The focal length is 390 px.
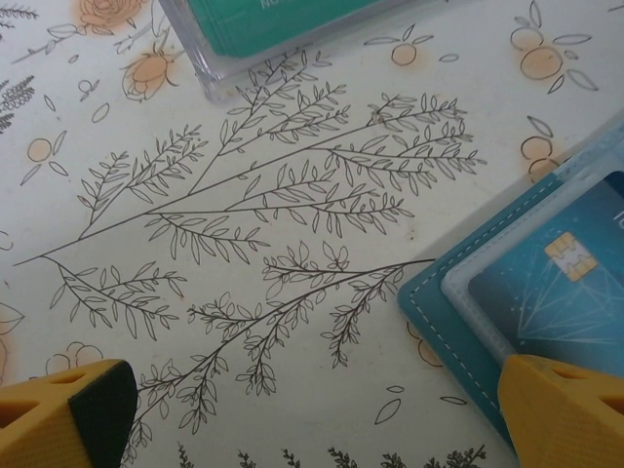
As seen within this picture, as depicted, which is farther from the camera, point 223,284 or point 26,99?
point 26,99

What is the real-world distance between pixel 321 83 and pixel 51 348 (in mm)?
123

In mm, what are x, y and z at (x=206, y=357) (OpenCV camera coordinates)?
(-30, 37, 115)

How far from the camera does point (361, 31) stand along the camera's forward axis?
0.431ft

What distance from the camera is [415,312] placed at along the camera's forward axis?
106 mm

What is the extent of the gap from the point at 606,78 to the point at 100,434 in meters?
0.169

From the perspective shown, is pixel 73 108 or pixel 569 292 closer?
pixel 569 292

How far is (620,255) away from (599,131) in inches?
1.63

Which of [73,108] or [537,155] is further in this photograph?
[73,108]

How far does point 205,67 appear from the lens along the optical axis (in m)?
0.128

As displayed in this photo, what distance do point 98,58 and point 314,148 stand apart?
0.091 m

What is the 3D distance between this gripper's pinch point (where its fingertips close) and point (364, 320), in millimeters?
25

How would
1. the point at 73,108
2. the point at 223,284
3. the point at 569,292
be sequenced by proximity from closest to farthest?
the point at 569,292
the point at 223,284
the point at 73,108

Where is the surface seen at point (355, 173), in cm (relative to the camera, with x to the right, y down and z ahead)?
(1.5, -1.9, 12.1)

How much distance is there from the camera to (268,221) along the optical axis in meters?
0.121

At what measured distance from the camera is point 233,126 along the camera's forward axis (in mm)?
130

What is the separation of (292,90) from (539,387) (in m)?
0.110

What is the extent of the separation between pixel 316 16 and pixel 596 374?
0.397 feet

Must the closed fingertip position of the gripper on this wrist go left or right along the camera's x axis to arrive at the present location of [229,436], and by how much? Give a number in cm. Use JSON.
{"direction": "left", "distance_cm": 2.4}

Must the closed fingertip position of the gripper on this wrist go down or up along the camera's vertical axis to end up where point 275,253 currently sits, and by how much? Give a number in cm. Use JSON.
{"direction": "up", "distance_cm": 2.9}

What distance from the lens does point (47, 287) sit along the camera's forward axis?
0.126m

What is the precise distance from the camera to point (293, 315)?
0.375ft

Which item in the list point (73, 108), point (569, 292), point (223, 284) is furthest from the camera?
point (73, 108)

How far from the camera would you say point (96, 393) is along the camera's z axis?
0.080m

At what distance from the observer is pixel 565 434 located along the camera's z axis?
71 mm

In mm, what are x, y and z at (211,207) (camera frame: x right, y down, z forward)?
(-31, -9, 125)

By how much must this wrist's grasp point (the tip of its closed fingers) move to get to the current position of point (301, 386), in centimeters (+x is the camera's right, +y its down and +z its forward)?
(-0.4, 0.9, 1.6)
